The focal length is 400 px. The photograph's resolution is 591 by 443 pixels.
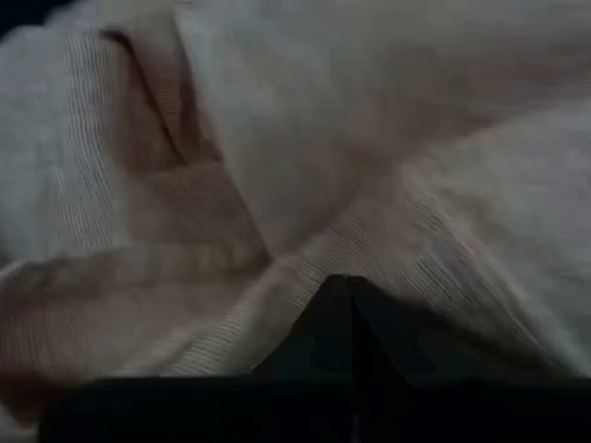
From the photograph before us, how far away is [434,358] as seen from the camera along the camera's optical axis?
2.43 inches

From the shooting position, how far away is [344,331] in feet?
0.238

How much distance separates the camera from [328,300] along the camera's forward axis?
8.7cm

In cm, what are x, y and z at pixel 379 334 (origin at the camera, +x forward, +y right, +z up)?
(7.2, 1.6, -2.1)

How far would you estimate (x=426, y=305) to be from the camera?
9.8 cm

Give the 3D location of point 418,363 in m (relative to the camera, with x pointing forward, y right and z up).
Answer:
(0.061, 0.019, -0.022)

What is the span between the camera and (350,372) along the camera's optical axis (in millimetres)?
62

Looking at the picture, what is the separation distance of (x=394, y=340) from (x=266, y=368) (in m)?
0.024

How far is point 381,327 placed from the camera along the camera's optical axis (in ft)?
0.244

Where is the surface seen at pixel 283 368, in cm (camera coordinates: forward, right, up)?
(6.0, -0.2, -2.2)

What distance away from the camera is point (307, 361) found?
0.062 meters

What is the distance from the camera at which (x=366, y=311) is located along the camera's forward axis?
8.2cm

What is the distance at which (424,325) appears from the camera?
74 millimetres
